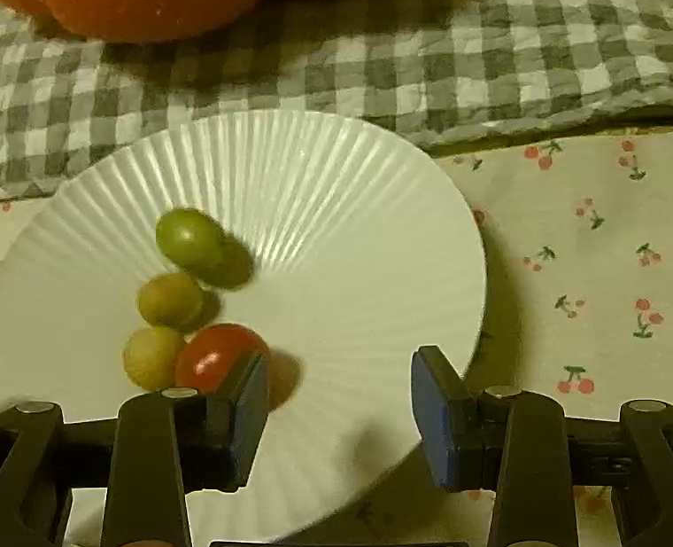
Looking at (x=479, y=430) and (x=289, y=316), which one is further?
(x=289, y=316)

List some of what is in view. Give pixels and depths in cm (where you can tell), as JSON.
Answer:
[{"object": "red tomato", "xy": [221, 353]}, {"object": "green fruit", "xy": [188, 238], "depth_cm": 27.5}, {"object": "white ribbed plate", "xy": [341, 178], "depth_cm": 28.3}]

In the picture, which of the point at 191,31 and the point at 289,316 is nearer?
the point at 289,316

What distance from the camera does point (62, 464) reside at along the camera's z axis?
8.7 cm

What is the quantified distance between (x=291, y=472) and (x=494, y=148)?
178 millimetres

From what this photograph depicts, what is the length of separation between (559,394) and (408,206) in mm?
94

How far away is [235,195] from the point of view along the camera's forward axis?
0.301 metres

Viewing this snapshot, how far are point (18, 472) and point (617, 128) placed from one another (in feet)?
0.943

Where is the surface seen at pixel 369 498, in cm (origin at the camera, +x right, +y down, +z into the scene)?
(1.1, 7.8, 22.0)

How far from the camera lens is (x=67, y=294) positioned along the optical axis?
0.277m

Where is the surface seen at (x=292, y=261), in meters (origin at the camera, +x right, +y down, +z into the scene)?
(-0.019, -0.005, 0.285)

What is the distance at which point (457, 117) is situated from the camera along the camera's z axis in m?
0.304

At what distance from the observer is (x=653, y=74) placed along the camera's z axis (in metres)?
0.273

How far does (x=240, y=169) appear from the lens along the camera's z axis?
11.90 inches

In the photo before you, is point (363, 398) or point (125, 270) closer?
point (363, 398)

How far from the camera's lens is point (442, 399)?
10.6 centimetres

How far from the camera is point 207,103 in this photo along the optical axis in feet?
1.088

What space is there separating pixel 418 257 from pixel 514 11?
160 mm
